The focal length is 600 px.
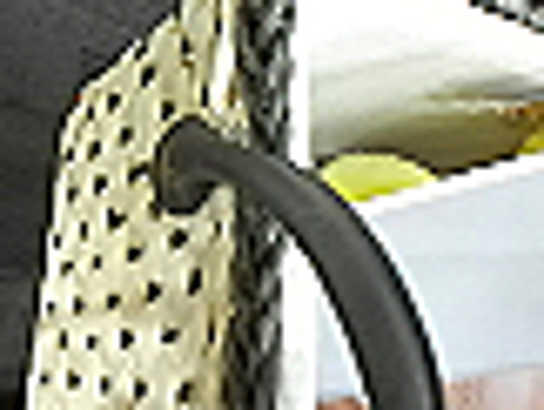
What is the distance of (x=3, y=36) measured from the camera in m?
0.762

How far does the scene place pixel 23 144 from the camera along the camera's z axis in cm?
77.8

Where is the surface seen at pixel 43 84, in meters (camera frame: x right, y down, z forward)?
(-0.307, -0.163, 0.795)

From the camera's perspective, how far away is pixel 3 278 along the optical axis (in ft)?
2.504

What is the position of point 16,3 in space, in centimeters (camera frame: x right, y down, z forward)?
(-33.6, -26.5, 77.2)

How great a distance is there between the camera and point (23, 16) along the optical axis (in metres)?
0.778

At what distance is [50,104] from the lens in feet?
2.626

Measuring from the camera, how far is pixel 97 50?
33.23 inches

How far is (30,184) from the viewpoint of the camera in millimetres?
783

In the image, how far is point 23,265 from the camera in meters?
0.779

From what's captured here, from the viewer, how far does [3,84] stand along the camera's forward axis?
0.762 m
